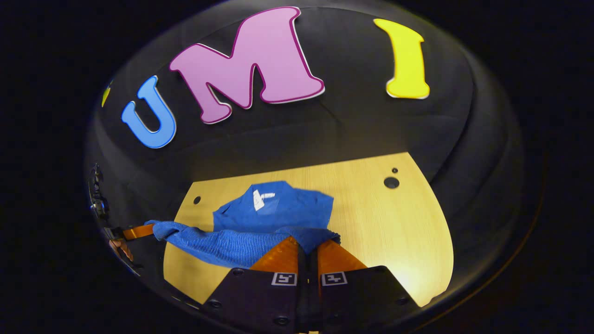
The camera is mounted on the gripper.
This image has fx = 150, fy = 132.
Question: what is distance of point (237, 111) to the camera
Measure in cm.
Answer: Point (237, 111) appears at a camera distance of 35.1 cm.

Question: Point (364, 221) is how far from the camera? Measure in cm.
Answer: From the lens, point (364, 221) is about 36.1 cm away.

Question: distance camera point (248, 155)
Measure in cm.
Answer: Point (248, 155) appears at a camera distance of 52.1 cm.

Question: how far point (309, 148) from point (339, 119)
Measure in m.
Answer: distance from point (309, 148) to point (339, 119) is roughly 0.154 m

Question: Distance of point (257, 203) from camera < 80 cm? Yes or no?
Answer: Yes

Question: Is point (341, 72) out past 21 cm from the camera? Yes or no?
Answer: Yes

